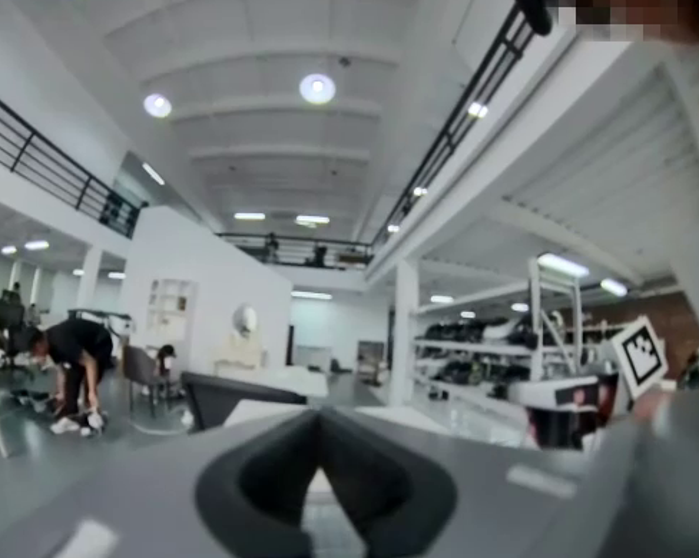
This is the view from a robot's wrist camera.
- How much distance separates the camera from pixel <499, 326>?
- 159 centimeters.
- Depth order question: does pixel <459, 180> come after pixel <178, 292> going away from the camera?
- No.
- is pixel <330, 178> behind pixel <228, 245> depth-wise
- Yes.
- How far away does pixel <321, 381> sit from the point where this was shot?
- 170 centimeters.
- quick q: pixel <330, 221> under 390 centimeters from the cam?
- No.
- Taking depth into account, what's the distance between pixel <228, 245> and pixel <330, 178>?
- 377 centimeters.
